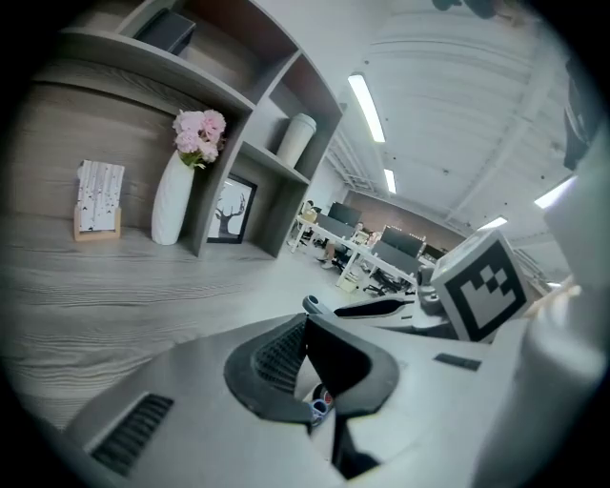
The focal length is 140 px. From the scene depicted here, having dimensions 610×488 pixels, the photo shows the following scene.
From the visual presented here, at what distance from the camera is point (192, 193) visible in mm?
298

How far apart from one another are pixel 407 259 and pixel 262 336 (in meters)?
2.320

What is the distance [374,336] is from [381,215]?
519.1cm

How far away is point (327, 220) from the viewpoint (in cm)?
266.9

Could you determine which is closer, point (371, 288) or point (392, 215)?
point (371, 288)

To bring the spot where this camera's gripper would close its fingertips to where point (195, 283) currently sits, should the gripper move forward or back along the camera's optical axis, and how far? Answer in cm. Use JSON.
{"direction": "forward", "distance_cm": 10.3}

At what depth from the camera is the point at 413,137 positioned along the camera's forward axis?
5.744 ft

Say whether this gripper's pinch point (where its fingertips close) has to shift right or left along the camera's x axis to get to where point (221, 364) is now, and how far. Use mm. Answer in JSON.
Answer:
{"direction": "left", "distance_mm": 42}

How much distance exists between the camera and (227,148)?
24.6 cm

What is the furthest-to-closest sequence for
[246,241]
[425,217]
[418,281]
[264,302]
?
1. [425,217]
2. [246,241]
3. [264,302]
4. [418,281]

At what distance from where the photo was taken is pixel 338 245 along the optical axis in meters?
3.078

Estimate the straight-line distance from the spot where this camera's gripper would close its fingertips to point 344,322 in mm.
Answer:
30

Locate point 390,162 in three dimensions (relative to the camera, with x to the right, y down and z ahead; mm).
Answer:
(2038, -1933, 2820)

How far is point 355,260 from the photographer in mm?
2742

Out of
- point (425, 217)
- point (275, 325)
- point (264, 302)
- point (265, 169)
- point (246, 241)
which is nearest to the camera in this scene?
point (275, 325)

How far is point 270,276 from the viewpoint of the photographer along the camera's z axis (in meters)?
0.357

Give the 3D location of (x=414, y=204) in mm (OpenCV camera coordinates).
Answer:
(3518, -1282, 3845)

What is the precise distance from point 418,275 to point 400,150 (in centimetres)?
336.3

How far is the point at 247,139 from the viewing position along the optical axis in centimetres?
24.0

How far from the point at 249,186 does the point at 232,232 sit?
6.02 inches

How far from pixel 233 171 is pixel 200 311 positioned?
1.213 feet

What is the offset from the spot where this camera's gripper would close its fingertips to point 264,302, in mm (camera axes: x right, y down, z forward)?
(-82, 57, 148)

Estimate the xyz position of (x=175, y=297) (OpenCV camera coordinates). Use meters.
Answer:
(-0.188, 0.079, 0.165)

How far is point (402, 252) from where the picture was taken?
6.211ft

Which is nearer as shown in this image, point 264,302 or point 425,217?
point 264,302

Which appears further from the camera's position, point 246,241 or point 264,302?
point 246,241

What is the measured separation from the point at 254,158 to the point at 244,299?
36.2 cm
